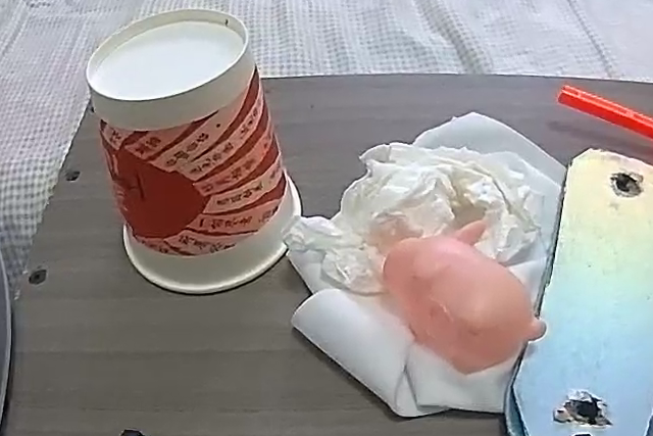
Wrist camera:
(1) Moving the pink toy away from the photo's centre by pushing: which side is the pusher on, right or left?
Solution: left
(2) Suppose a robot labels objects in order along a horizontal pass, and the red-and-white paper cup gets a later label than the pink toy. Did it start at the left or right?
Solution: right
(3) From the viewpoint of someone looking back toward the camera, is the red-and-white paper cup on their right or left?
Solution: right
